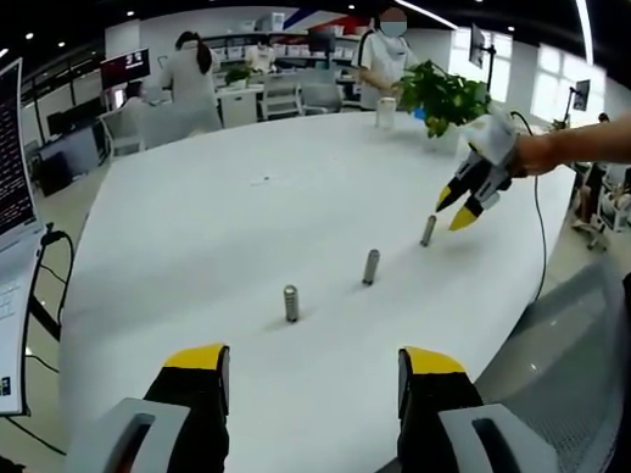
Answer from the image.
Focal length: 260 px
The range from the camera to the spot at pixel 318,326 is 30.3 cm.
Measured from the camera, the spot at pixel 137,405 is 5.3 cm away.
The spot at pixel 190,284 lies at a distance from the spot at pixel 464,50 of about 649.9 cm.
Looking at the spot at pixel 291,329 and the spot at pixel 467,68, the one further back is the spot at pixel 467,68.
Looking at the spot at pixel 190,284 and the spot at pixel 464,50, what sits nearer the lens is the spot at pixel 190,284.
